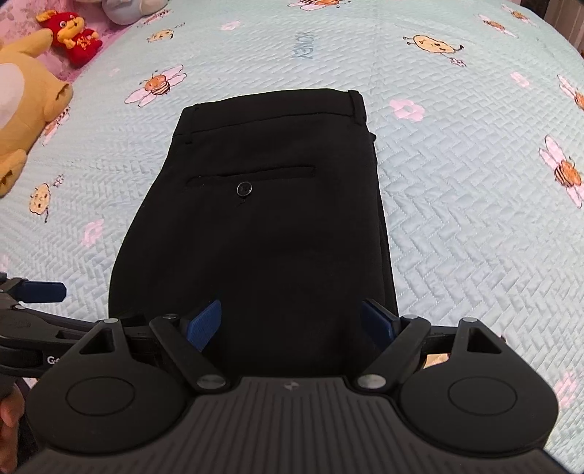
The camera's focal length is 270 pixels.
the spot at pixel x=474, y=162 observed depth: 31 centimetres
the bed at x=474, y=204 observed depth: 29 centimetres
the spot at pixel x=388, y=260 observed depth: 27 centimetres
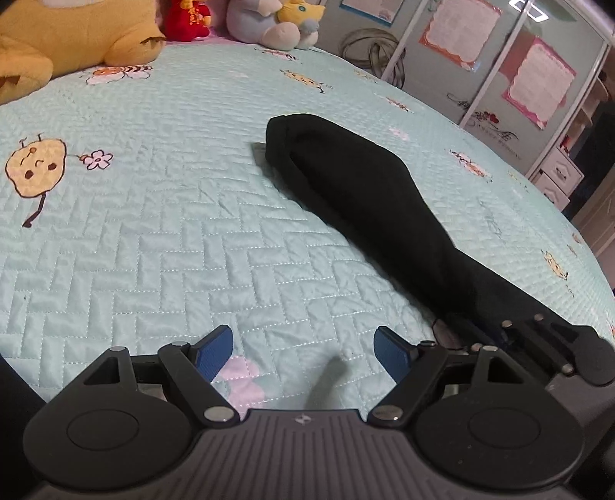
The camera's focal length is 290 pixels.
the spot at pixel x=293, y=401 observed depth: 15 centimetres
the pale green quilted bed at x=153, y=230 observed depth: 19 centimetres
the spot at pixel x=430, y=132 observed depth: 71 centimetres
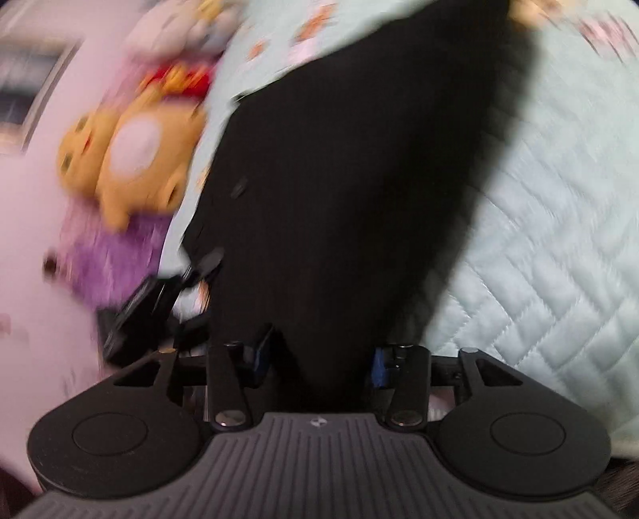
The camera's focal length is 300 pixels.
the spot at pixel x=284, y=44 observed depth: 43 centimetres
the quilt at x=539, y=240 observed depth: 11 centimetres
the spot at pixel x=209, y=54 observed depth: 118 centimetres
